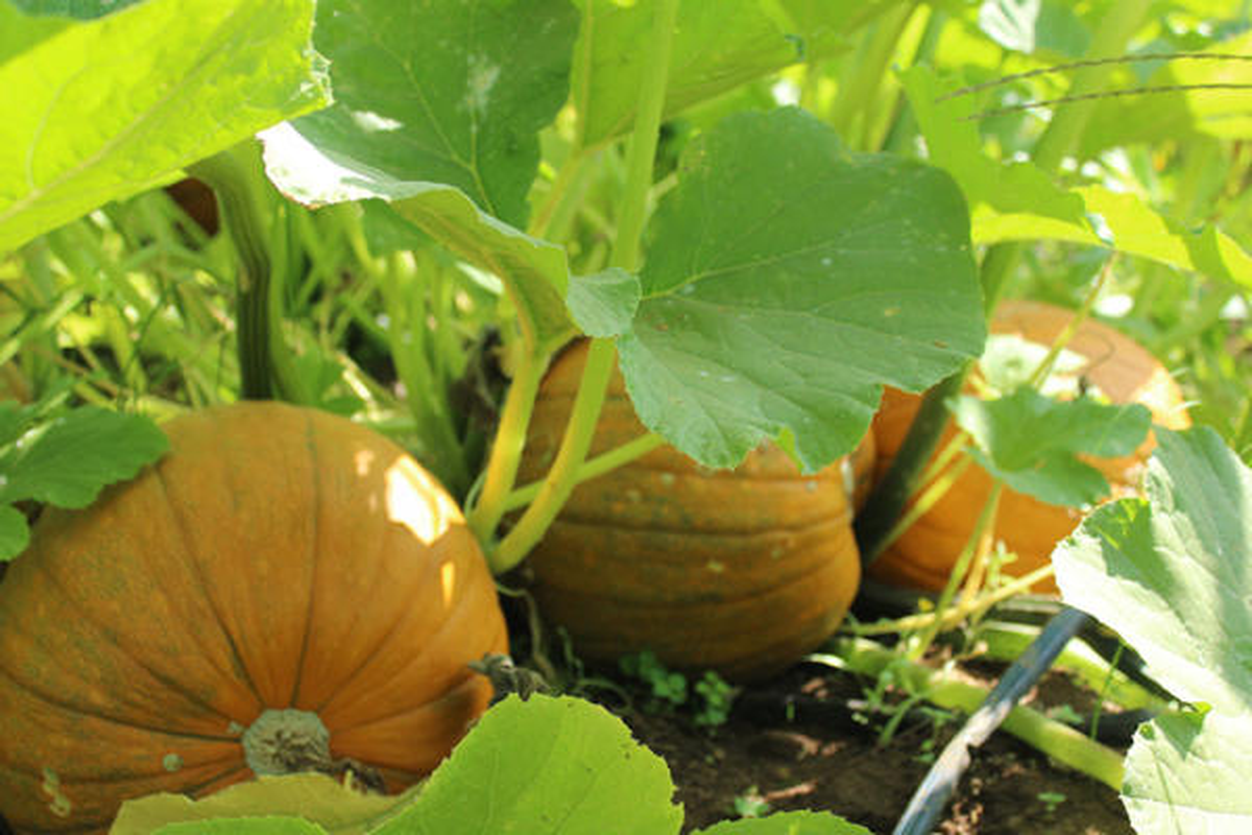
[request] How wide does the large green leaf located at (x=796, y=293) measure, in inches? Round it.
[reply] 10 in.
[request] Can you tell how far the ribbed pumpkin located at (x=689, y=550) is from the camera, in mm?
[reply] 1104 mm.
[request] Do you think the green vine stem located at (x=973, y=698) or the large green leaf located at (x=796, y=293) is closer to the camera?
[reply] The large green leaf.
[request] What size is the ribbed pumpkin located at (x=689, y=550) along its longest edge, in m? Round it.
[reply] 0.28 m.
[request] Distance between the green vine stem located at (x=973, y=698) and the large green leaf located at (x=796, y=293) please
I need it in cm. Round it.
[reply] 37 cm.
